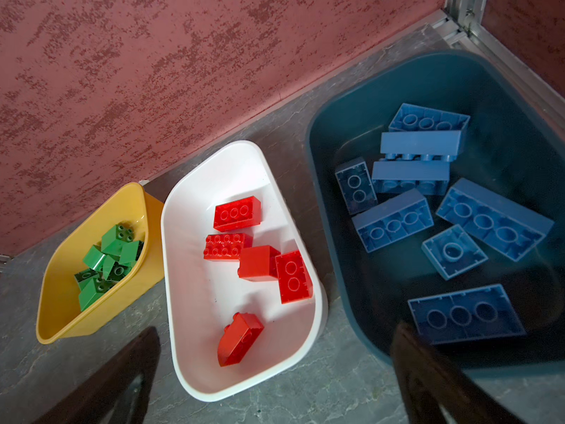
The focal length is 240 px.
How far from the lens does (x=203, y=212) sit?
0.354 meters

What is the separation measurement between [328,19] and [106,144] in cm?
42.0

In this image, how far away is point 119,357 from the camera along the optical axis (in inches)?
2.95

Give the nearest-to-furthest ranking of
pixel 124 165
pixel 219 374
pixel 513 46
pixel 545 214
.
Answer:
pixel 545 214
pixel 219 374
pixel 513 46
pixel 124 165

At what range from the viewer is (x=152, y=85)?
0.347 m

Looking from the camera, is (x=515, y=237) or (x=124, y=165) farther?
(x=124, y=165)

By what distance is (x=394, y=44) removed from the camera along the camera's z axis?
1.089ft

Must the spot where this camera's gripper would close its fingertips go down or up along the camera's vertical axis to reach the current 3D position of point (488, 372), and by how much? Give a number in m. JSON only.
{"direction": "down", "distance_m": 0.037}

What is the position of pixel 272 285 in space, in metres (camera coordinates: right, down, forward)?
(-0.013, 0.080, 0.282)

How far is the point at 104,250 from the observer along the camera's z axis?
0.403 metres

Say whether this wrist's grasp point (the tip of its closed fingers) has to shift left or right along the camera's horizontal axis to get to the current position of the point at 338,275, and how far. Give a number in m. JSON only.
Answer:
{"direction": "right", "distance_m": 0.049}

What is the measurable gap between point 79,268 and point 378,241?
0.524 meters

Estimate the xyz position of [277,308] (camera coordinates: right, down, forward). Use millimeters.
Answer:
(-7, 101, 270)

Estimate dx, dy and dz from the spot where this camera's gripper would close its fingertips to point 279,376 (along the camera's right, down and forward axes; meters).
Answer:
(0.002, 0.110, 0.153)

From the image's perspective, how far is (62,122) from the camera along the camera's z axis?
365 millimetres

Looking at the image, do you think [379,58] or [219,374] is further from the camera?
[379,58]

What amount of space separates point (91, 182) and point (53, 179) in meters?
0.064

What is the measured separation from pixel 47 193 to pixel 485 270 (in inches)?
29.23

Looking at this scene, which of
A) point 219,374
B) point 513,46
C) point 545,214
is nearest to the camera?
point 545,214

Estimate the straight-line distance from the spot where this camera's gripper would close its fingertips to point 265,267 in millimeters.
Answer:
164

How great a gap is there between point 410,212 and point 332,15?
27.8cm

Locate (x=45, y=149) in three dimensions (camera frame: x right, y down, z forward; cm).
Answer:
(-42.1, -10.4, 40.0)

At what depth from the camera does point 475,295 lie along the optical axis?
7.47 inches

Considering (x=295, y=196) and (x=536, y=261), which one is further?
(x=295, y=196)

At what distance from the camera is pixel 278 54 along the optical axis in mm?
350

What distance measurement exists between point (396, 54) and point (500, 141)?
18.7cm

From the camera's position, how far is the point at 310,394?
23.2cm
